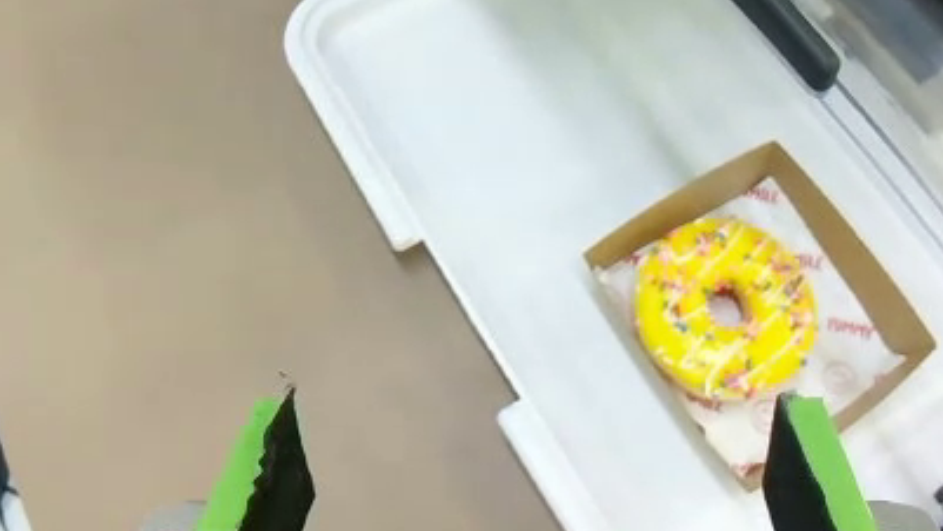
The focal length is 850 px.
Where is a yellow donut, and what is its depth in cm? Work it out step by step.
Location: (709, 257)
Edge pixels: (682, 226), (763, 388)
Span in pixels = √((763 − 682)² + (388 − 226)²) = 181 px
Actual span ≈ 9.0 cm
Distance = focal length × actual span ÷ span in pixels = 850 × 9.0 ÷ 181 = 42.3 cm
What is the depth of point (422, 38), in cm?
51.2
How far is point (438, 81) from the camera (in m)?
0.498
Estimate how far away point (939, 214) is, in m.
0.262
